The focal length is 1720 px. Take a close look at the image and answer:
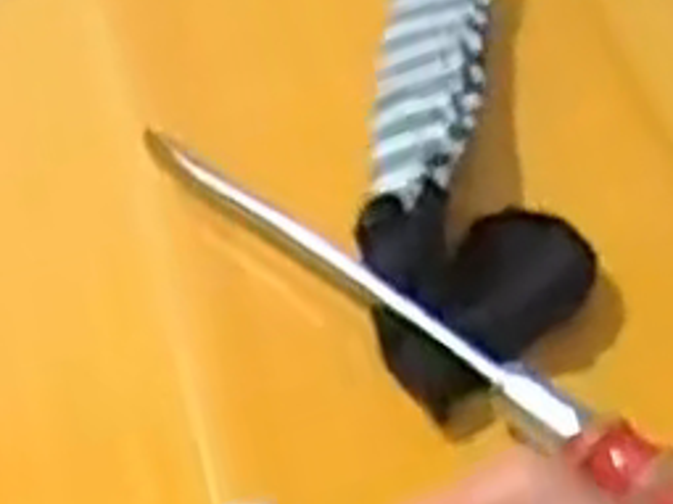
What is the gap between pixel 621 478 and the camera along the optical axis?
403mm

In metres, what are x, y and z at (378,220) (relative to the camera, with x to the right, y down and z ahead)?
(0.012, -0.009, 0.475)

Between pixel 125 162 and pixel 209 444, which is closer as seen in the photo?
pixel 209 444

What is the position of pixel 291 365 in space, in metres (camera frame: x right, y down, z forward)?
(-0.012, 0.029, 0.447)

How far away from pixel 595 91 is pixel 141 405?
0.590 ft

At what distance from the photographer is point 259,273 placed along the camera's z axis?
46.5 cm

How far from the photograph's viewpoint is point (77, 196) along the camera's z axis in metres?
0.492

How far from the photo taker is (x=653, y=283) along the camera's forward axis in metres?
0.477

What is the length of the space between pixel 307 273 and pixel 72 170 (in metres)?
0.083

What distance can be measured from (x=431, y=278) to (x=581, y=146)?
87 mm

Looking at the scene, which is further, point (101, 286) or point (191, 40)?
point (191, 40)

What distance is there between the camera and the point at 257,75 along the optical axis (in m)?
0.547

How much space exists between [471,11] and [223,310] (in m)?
0.131

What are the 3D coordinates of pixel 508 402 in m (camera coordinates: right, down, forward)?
(0.043, 0.037, 0.427)

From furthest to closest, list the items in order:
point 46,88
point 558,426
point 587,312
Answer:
1. point 46,88
2. point 587,312
3. point 558,426

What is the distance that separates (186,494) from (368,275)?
76mm

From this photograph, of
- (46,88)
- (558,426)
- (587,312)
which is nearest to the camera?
(558,426)

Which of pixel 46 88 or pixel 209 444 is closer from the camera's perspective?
pixel 209 444

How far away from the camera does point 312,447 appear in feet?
1.421

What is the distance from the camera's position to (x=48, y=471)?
433 mm

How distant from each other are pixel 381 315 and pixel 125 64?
0.138m

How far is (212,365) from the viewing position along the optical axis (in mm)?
450

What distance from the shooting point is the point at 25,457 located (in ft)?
1.427
